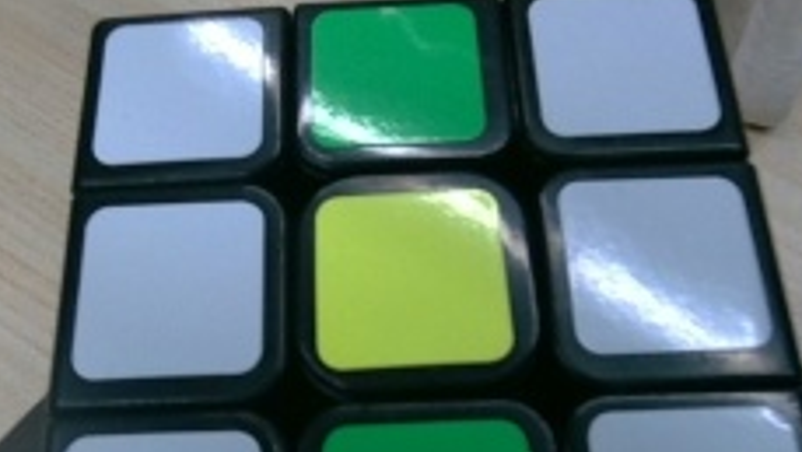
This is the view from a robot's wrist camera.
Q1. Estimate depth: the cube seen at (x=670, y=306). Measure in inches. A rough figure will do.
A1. 2

